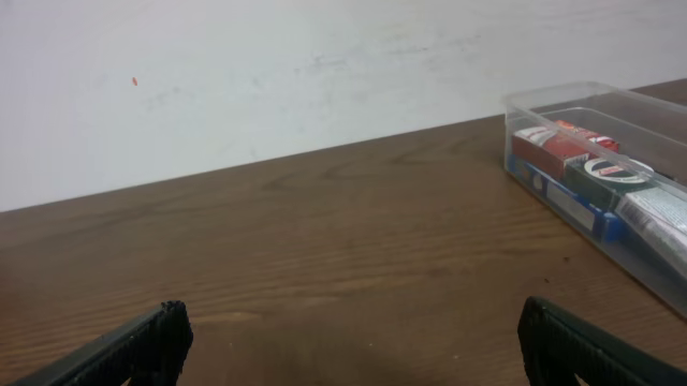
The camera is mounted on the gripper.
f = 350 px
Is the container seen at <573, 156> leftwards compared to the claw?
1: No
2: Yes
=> 1
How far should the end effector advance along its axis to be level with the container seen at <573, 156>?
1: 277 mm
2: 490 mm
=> 1
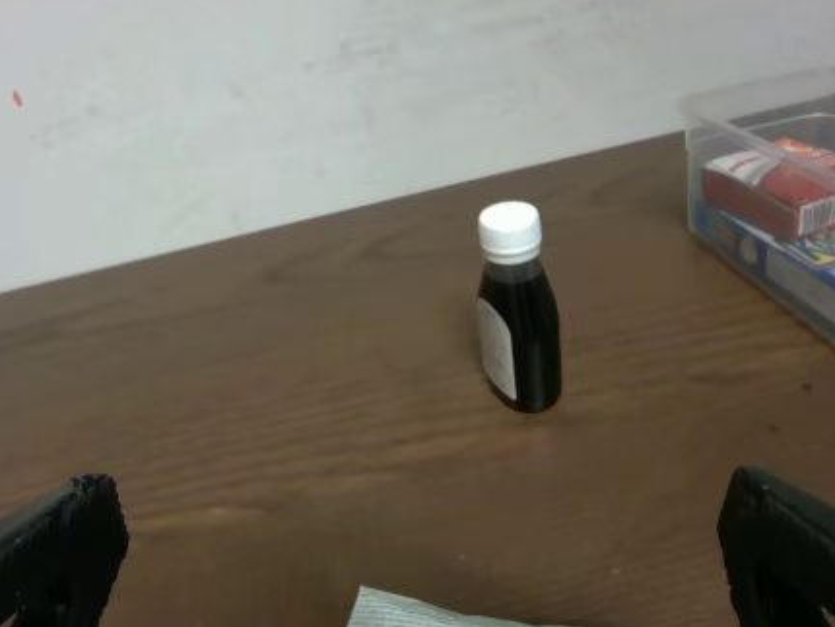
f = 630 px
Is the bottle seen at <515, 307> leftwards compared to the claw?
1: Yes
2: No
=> 2
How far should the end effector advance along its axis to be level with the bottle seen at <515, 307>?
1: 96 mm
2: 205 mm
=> 2
